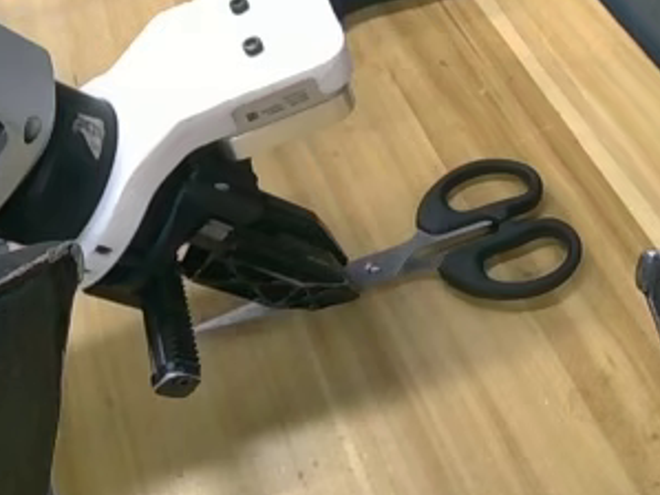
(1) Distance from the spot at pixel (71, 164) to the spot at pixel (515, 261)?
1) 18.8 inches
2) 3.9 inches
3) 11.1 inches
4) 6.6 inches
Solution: 4) 6.6 inches
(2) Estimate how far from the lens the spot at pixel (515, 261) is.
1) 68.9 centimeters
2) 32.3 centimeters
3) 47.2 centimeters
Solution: 2) 32.3 centimeters
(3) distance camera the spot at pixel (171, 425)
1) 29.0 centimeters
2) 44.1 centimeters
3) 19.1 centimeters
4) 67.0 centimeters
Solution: 1) 29.0 centimeters
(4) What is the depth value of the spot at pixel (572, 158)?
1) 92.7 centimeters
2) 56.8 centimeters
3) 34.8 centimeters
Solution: 3) 34.8 centimeters
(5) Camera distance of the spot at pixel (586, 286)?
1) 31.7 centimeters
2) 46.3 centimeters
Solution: 1) 31.7 centimeters
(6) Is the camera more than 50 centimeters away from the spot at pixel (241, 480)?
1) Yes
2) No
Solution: 2) No
